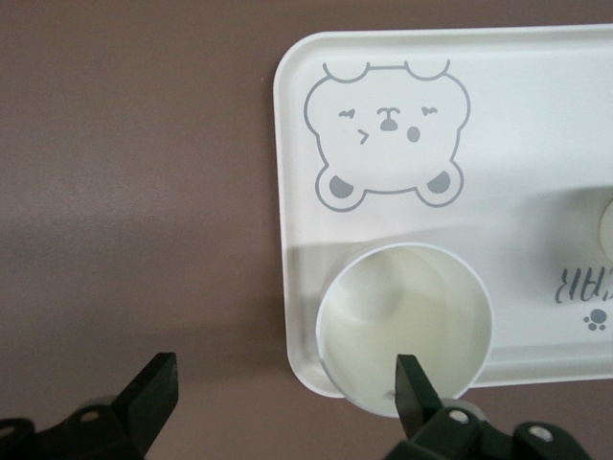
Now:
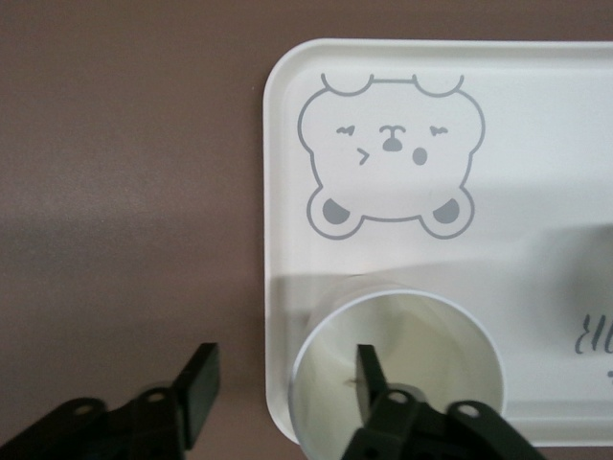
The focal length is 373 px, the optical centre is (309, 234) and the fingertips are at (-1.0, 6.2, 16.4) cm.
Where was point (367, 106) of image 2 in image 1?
[365, 91]
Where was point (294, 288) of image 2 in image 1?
[307, 257]
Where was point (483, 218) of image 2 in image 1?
[471, 187]
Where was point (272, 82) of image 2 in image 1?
[280, 73]
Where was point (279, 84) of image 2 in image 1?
[286, 75]
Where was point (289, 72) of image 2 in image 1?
[295, 63]
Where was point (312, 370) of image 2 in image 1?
[327, 325]
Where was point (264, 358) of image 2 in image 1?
[284, 319]
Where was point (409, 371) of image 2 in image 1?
[412, 324]
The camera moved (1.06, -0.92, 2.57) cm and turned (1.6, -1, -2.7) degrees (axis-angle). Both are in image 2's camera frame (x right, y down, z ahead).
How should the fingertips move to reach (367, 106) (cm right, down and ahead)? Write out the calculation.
Same point in image 1: (365, 91)
Lens distortion: small, but the shift is too small to rely on once the turn is undone
Depth by eye ≈ 20.4 cm
Right of the camera = (x − centre x) × depth ÷ focal length = (367 − 309) × 20.4 ÷ 373 = 3.2 cm
Down from the camera = (y − centre y) × depth ÷ focal length = (106 − 234) × 20.4 ÷ 373 = -7.0 cm
From the fingertips = (right, down, depth) − fingertips = (3.2, -7.0, 20.4) − (-1.0, 6.2, 16.4) = (4.2, -13.2, 4.0) cm
Would closing now pinch that exact spot? no
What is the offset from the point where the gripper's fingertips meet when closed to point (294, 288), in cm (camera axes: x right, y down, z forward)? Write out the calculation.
Same point in image 1: (307, 257)
Lens distortion: small
Without the rotation = (307, 257) rotated by (-1.6, 1, 2.7) degrees = (312, 268)
Shift in y = 268 − 288 = -20 px
Pixels from centre = 268 − 234 = 34 px
Depth = (focal length × move down − pixels from centre × move ahead) ÷ shift = (373 × (-0.92) − 34 × 2.57) ÷ (-20) = (-343.16 − 87.38) ÷ (-20) = -430.54 ÷ (-20) = 21.5 cm
Right of the camera = (x − centre x) × depth ÷ focal length = (294 − 309) × 21.5 ÷ 373 = -0.9 cm
Down from the camera = (y − centre y) × depth ÷ focal length = (288 − 234) × 21.5 ÷ 373 = 3.1 cm
From the fingertips = (right, down, depth) − fingertips = (-0.9, 3.1, 21.5) − (-1.0, 6.2, 16.4) = (0.1, -3.1, 5.1) cm
Would closing now pinch that exact spot? no
